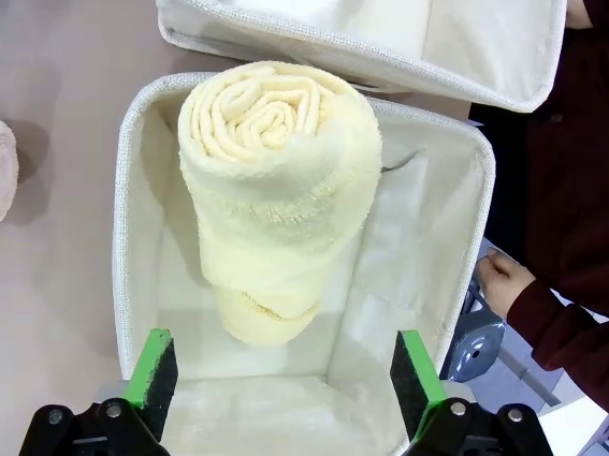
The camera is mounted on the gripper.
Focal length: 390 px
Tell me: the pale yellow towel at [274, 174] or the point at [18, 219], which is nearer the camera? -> The pale yellow towel at [274, 174] is closer to the camera.
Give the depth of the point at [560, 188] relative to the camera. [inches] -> The point at [560, 188] sits about 15.6 inches away.
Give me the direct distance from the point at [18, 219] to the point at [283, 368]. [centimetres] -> Roughly 27.8 centimetres in a straight line.
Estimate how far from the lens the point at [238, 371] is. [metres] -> Depth: 0.355 metres.
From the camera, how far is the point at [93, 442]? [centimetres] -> Estimated at 7.9 centimetres.
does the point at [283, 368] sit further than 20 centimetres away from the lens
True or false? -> true
